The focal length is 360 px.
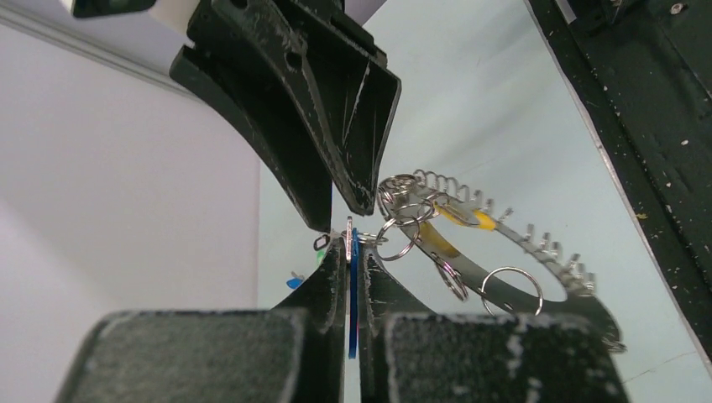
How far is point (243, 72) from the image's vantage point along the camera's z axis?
0.655 feet

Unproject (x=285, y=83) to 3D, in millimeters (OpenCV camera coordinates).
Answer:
(-34, -55, 167)

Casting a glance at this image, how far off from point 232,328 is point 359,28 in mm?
195

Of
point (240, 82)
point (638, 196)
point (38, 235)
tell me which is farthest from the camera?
point (38, 235)

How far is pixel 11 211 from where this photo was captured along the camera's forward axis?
584 mm

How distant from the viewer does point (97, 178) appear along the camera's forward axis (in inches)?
27.18

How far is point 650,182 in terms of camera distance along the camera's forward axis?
0.32m

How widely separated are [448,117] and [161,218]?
0.60 meters

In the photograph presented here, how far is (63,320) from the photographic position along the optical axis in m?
0.57

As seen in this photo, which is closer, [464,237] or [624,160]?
[624,160]

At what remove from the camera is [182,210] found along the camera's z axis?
77.9cm

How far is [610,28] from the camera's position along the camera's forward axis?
37.0 cm

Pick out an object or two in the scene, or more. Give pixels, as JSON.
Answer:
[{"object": "silver key", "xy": [349, 238]}, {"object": "hoop", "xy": [476, 273]}]

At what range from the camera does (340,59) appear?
0.619 ft

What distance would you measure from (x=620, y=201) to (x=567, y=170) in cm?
5.9

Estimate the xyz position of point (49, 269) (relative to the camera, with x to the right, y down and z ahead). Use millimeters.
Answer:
(-508, 110, 587)

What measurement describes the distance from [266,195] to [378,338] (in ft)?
2.90
